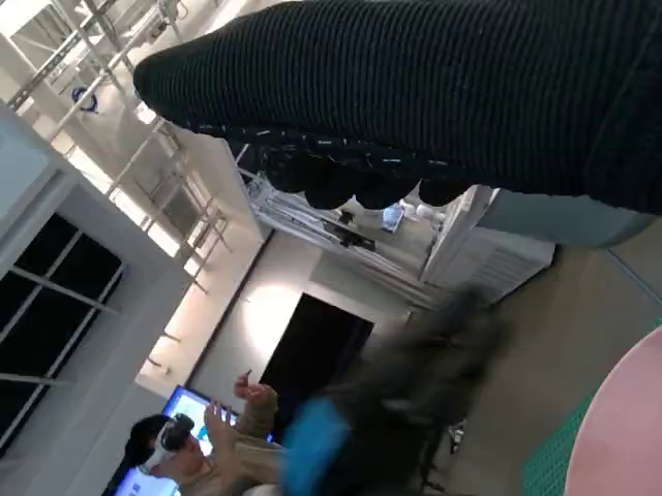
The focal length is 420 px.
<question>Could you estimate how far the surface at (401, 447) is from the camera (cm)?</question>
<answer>16.5</answer>
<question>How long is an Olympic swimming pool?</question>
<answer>50 metres</answer>
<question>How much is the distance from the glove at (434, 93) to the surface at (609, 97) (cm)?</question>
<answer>2.6</answer>
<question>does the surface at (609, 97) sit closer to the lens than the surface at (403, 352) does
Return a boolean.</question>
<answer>True</answer>
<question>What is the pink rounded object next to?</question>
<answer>a green textured surface</answer>
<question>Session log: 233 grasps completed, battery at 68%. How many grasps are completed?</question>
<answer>233 grasps</answer>
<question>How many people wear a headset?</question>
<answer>one</answer>
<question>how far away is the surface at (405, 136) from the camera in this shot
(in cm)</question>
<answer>7.6</answer>
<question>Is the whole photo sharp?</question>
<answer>No, there is strong motion blur on a dark shape near the lower middle.</answer>
